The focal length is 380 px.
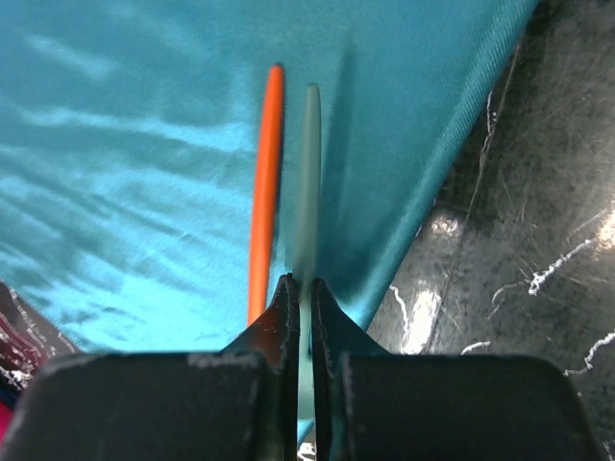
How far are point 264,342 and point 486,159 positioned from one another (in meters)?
0.080

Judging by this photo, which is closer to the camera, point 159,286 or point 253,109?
point 253,109

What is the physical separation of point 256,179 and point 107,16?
0.067 meters

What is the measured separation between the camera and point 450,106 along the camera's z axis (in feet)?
0.326

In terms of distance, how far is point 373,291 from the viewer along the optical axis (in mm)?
141

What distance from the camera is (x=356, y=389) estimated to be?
1.28 inches

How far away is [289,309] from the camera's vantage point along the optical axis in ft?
0.342

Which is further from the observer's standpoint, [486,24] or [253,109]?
[253,109]

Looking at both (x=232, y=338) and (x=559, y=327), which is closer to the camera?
(x=559, y=327)

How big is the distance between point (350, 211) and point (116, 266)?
5.35 inches

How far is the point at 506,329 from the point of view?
144 millimetres

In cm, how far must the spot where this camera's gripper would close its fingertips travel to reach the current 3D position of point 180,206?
6.1

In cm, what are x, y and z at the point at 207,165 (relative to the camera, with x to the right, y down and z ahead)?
(-3.8, -2.5, 13.9)

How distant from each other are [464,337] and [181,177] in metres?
0.130

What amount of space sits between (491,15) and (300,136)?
58 mm

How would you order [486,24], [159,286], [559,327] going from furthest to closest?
[159,286] → [559,327] → [486,24]

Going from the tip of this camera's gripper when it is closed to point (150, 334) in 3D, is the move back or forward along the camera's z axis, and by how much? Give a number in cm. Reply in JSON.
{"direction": "forward", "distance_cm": 8.0}

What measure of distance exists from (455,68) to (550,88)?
0.024 metres

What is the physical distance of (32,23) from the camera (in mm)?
125

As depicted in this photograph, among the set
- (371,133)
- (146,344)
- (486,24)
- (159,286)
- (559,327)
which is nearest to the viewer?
(486,24)

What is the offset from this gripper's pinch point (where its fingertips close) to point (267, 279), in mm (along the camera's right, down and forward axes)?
(-17, 0, 12)

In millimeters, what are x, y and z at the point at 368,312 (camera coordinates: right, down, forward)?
(22, 30, 147)

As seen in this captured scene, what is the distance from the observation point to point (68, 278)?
0.718 feet

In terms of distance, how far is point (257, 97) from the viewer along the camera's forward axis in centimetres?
11.7

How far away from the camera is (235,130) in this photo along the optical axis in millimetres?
126

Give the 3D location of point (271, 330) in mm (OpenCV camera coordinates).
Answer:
(-9, 23, 89)

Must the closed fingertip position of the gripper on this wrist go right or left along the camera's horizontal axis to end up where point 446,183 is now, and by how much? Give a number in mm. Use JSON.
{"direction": "right", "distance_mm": 43}
